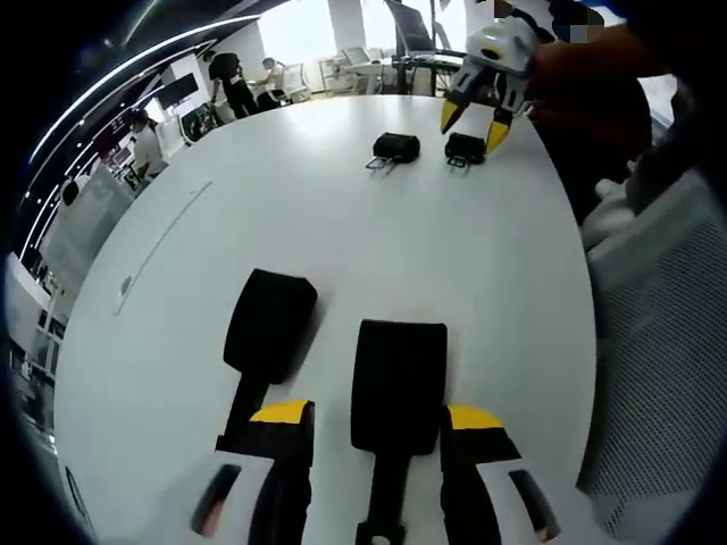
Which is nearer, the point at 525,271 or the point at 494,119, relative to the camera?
the point at 525,271

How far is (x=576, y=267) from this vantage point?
0.555 feet

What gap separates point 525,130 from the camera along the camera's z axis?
0.324 metres

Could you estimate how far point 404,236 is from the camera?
20.2 centimetres

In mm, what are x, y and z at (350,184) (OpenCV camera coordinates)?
(-29, -117, 251)

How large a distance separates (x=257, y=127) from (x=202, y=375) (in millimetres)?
597

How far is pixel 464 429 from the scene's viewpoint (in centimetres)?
7.8

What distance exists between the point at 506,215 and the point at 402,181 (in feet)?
0.380

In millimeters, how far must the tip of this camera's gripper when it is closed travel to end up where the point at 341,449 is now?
50

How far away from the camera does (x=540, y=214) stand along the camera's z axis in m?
0.205

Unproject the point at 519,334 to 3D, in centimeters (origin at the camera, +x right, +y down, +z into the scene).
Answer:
(10.3, 3.3, 14.9)

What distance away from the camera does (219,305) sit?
0.621 feet

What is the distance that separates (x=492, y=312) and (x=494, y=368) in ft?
0.135

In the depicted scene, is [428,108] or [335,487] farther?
[428,108]

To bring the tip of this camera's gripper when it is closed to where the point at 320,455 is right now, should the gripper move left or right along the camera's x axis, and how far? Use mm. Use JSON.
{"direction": "left", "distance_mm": 39}

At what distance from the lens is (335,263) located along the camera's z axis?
0.642ft

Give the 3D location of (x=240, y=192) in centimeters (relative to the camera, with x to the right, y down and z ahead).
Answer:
(-19.4, -13.7, 28.4)

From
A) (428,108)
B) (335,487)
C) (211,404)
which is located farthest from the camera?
(428,108)

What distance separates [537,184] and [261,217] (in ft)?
1.100

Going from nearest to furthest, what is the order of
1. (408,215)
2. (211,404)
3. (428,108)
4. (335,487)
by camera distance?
1. (335,487)
2. (211,404)
3. (408,215)
4. (428,108)

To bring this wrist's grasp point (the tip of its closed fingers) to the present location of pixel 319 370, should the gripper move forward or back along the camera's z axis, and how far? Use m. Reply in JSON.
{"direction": "forward", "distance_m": 0.037}

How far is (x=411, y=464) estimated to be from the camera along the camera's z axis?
0.117m

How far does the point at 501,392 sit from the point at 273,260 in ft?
0.700

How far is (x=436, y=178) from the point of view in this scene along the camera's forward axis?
9.52 inches

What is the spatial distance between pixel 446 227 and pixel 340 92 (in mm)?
3048

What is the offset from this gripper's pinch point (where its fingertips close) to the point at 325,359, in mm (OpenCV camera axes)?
(-38, -10, 41)
